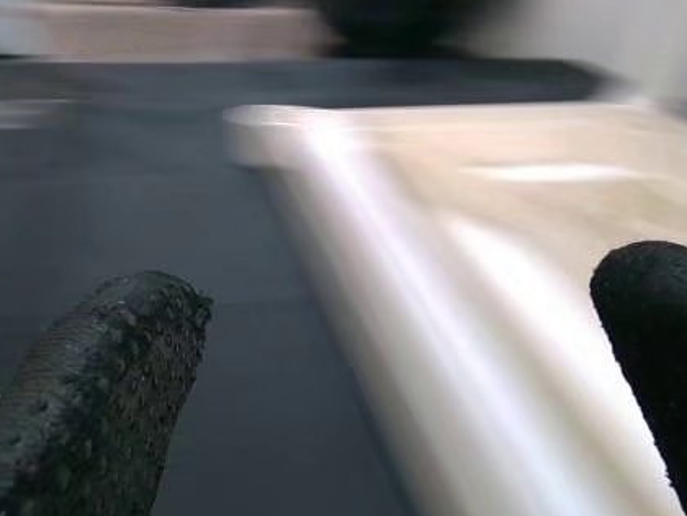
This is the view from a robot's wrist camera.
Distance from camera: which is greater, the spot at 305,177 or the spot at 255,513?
The spot at 305,177
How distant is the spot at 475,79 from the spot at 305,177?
15.1 inches
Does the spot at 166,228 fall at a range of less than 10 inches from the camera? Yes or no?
No
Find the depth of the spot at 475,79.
29.1 inches
